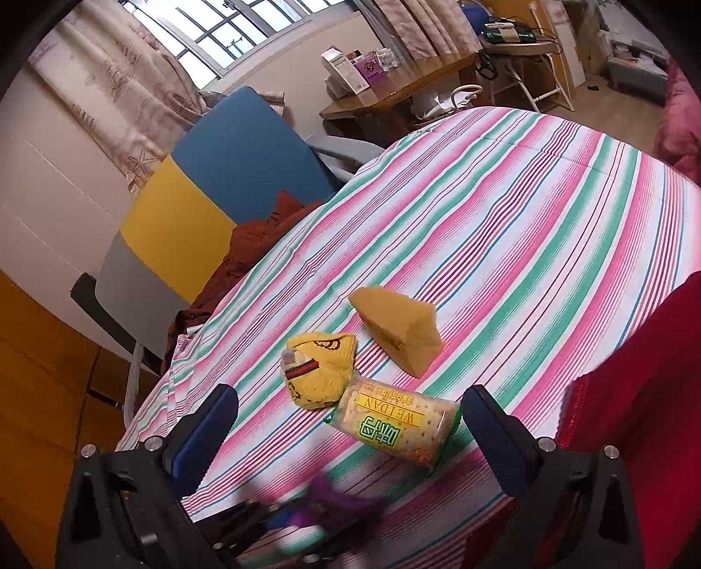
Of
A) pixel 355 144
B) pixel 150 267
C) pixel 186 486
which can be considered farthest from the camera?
pixel 150 267

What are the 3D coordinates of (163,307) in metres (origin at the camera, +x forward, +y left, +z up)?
(0.953, 0.767, -0.001)

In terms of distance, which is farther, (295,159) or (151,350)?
(151,350)

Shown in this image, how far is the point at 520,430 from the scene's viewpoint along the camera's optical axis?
0.077 meters

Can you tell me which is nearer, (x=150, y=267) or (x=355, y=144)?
(x=355, y=144)

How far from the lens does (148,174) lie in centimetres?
80.5

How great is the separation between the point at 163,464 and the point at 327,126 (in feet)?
4.083

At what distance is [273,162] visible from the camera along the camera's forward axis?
2.502 ft

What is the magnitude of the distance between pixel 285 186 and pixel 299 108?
448 millimetres

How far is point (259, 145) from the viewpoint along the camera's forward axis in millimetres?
725

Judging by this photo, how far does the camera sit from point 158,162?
2.604 feet

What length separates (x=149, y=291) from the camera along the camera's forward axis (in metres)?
0.901

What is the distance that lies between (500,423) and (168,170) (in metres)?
1.059

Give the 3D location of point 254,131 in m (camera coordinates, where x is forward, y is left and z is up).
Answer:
(0.689, 0.289, 0.559)

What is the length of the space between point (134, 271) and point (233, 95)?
29.91 inches

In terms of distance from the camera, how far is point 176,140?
787 mm

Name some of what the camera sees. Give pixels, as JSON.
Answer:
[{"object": "striped tabletop", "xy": [526, 210]}]

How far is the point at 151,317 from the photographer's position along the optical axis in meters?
0.956
